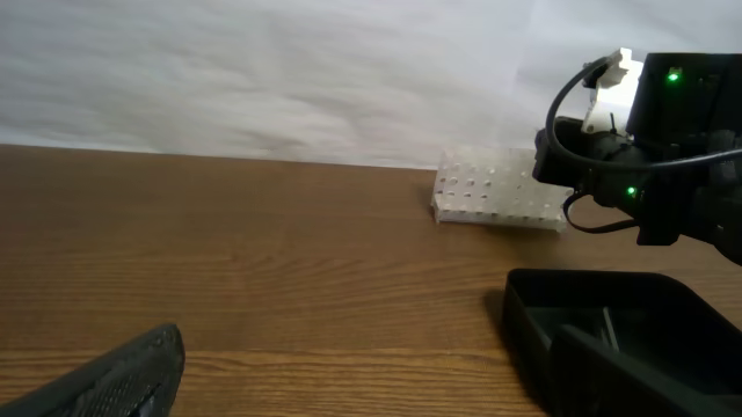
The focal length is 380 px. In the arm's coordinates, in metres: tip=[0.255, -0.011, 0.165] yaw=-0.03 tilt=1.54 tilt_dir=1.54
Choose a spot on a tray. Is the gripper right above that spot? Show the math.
Tray: at (603, 319)
Where the gripper would land: below the picture
Error right in the picture: about 0.238 m
Error up in the picture: about 0.214 m
Picture right, in the arm's axes = (cos(yaw), sin(yaw)) = (cos(-0.03), sin(-0.03)) = (1.000, -0.030)
Picture up, in the arm's axes = (-sin(yaw), cos(yaw)) = (0.030, 1.000)
Move = error right * picture right + error up * picture up = 0.238 * (1.000, -0.030) + 0.214 * (0.030, 1.000) = (0.244, 0.207) m
Target = tip + move = (0.255, -0.011) + (0.244, 0.207) = (0.499, 0.196) m
Length of the move = sqrt(0.244^2 + 0.207^2) = 0.320 m
Lined up (within 0.02 m)? 0.320 >= 0.02, so no
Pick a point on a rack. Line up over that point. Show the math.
Rack: at (496, 195)
Where the gripper would land: below the picture
Error right in the picture: about 0.163 m
Error up in the picture: about 0.379 m
Picture right, in the arm's axes = (cos(yaw), sin(yaw)) = (cos(-0.03), sin(-0.03)) = (1.000, -0.030)
Picture up, in the arm's axes = (-sin(yaw), cos(yaw)) = (0.030, 1.000)
Move = error right * picture right + error up * picture up = 0.163 * (1.000, -0.030) + 0.379 * (0.030, 1.000) = (0.174, 0.374) m
Target = tip + move = (0.255, -0.011) + (0.174, 0.374) = (0.429, 0.363) m
Length of the move = sqrt(0.174^2 + 0.374^2) = 0.412 m
Lined up already (within 0.02 m)? 0.412 >= 0.02, so no
